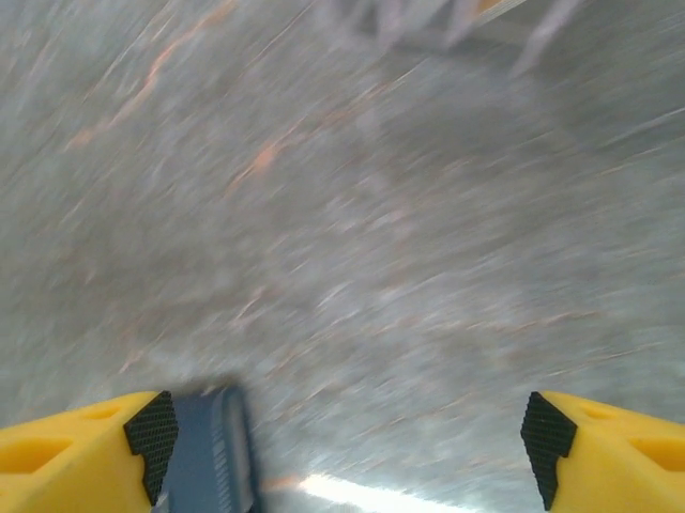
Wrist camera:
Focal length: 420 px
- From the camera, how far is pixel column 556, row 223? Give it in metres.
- From the viewpoint of this photo, pixel column 556, row 223 is 0.163 m away.
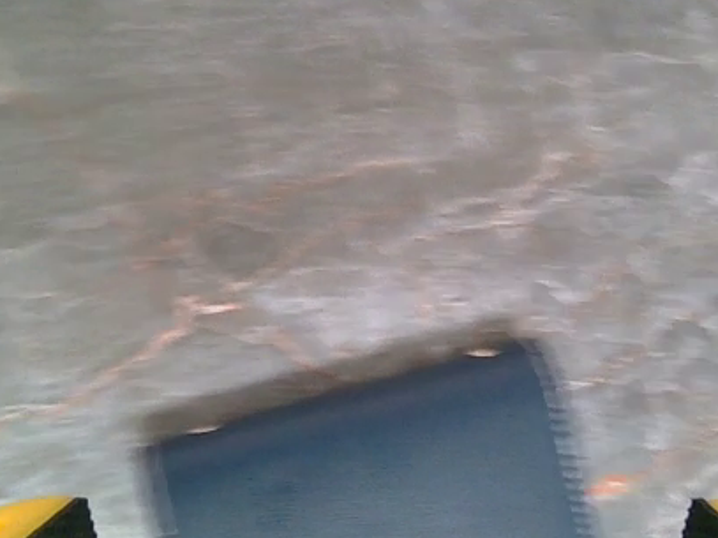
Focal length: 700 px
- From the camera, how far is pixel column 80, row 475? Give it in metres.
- From the viewpoint of this photo, pixel column 80, row 475 is 0.169 m away.
